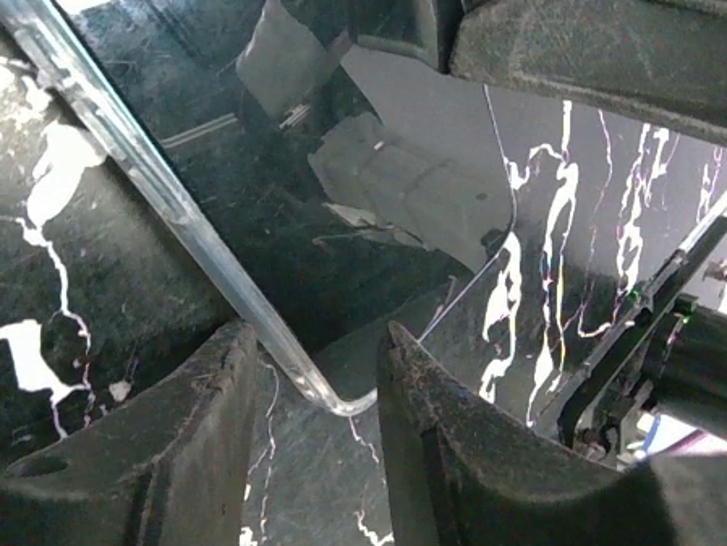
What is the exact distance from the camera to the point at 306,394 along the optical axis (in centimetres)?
17.2

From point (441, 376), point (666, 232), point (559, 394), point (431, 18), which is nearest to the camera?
point (441, 376)

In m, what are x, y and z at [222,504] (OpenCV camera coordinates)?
(-0.021, 0.035, 0.104)

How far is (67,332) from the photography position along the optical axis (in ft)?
0.387

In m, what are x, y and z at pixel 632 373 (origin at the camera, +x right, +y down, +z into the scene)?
(0.135, 0.051, 0.363)

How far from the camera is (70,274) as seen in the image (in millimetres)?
115

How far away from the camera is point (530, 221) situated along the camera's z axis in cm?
23.8

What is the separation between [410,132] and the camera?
0.171 m

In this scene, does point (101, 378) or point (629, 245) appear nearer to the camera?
point (101, 378)

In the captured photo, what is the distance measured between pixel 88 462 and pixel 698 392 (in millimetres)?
352

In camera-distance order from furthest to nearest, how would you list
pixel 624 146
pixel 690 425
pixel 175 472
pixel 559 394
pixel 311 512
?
pixel 690 425, pixel 559 394, pixel 624 146, pixel 311 512, pixel 175 472

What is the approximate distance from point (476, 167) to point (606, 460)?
0.239m

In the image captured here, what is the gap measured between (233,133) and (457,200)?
8.4cm

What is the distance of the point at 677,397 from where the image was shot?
1.217 ft

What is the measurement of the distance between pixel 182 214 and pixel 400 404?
0.175ft

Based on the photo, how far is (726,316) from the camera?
0.371 metres

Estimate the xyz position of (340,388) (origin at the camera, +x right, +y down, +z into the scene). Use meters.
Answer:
(-0.006, 0.029, 0.179)

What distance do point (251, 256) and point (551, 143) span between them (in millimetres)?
130

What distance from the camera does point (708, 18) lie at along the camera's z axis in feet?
0.436

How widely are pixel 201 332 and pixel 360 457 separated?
8.0cm

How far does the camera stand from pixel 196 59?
11.9cm

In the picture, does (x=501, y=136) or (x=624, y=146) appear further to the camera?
(x=624, y=146)

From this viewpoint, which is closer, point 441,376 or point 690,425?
point 441,376
